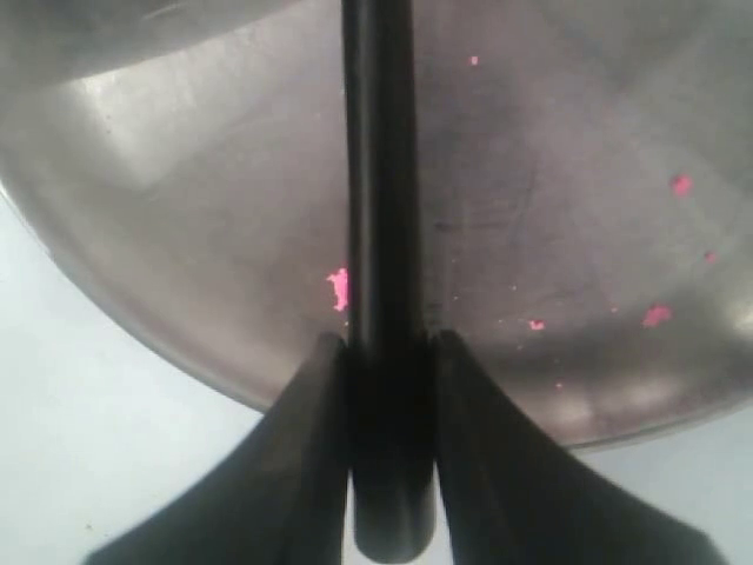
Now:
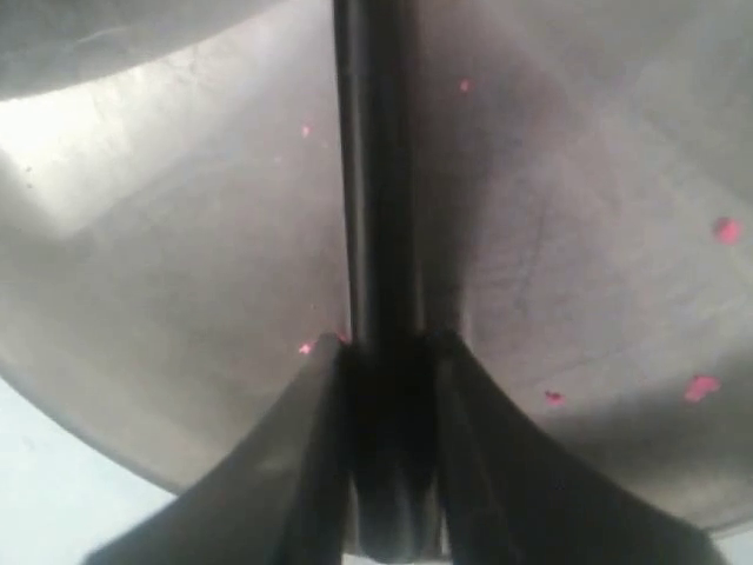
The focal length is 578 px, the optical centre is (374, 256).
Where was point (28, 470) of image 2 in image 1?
[105, 382]
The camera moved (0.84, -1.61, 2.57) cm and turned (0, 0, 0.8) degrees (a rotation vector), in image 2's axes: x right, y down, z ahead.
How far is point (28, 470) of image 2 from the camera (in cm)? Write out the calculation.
Match in image 1: (105, 382)
Lens distortion: small
Corrected for the turn = (105, 382) rotated by (0, 0, -0.8) degrees = (107, 386)
Shift in y = 386 − 470 = -84 px
Pixels from centre = 386 − 256 = 130 px
Depth = (focal length × move down − pixels from centre × move ahead) ÷ shift = (578 × (-1.61) − 130 × 2.57) ÷ (-84) = (-930.58 − 334.1) ÷ (-84) = -1264.68 ÷ (-84) = 15.1 cm
